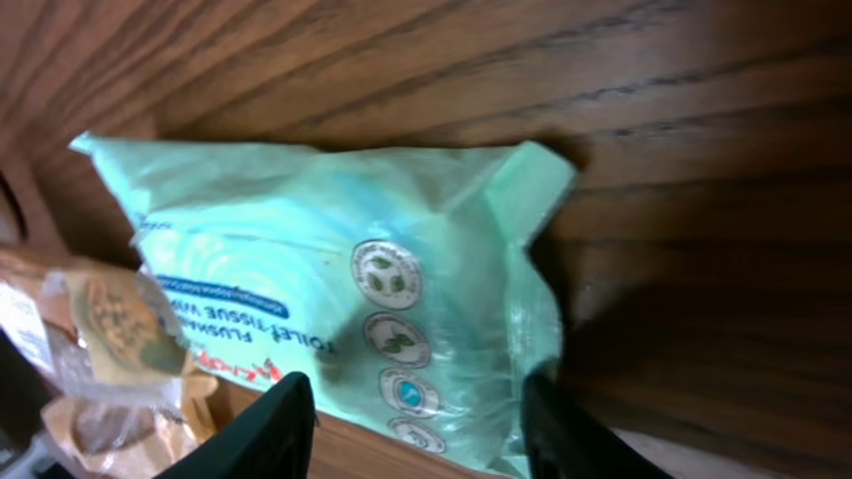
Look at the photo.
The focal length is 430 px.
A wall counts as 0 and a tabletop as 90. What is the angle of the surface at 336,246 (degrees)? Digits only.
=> 86
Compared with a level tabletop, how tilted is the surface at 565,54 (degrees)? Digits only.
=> 0
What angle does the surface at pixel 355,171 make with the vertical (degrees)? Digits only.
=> 26
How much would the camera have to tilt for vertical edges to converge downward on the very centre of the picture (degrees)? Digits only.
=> 40
